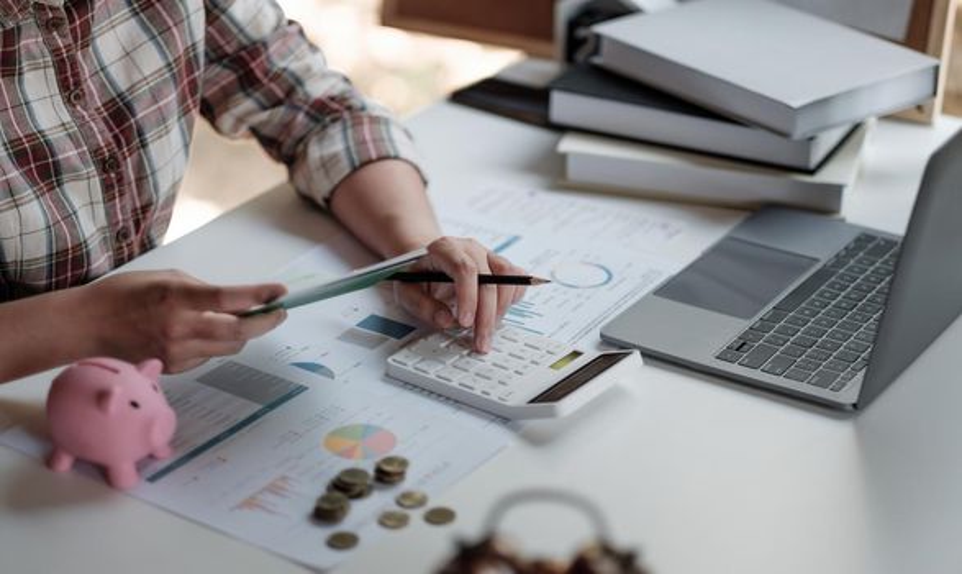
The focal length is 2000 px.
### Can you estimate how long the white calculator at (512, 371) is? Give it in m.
0.173 metres.

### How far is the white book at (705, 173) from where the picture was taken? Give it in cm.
168.8 centimetres.

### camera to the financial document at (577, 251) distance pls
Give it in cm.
159.1 centimetres.

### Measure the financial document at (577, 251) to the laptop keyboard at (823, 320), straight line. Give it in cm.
21.8 centimetres.

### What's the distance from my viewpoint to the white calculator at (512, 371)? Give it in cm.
138.7 centimetres.

